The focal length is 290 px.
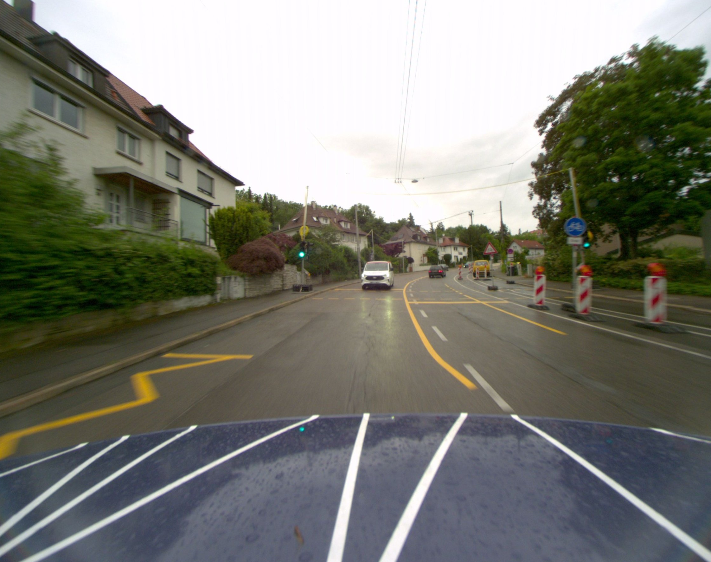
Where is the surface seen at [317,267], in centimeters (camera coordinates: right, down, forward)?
(-297, -113, 2318)

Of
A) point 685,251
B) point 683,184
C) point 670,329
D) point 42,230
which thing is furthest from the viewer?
point 685,251

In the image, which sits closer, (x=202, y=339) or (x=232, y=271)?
(x=202, y=339)

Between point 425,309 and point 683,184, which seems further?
point 683,184

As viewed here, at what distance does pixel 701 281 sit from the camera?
10317mm

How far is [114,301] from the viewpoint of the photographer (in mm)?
7153

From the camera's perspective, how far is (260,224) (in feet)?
88.7

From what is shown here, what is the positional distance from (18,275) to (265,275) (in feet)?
35.3

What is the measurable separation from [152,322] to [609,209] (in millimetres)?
19904

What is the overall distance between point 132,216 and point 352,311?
9.89m

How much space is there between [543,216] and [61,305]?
26108 millimetres

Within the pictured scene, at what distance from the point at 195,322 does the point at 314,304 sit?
5292 mm

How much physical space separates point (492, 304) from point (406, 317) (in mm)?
4923

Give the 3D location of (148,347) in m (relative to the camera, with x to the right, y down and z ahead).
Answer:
(-4.12, 1.31, 6.00)

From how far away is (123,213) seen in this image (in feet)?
44.5

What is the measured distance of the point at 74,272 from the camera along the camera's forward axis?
615 cm

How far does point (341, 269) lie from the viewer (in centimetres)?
3141

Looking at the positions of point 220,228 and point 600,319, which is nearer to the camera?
point 600,319

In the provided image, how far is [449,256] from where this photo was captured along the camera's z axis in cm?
7316

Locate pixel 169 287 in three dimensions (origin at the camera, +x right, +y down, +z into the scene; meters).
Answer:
(-5.61, 0.19, 9.00)

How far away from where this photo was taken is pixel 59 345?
6147mm

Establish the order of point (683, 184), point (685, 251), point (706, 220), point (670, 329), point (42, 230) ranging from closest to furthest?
point (42, 230) < point (670, 329) < point (683, 184) < point (706, 220) < point (685, 251)

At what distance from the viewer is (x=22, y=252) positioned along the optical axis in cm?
530
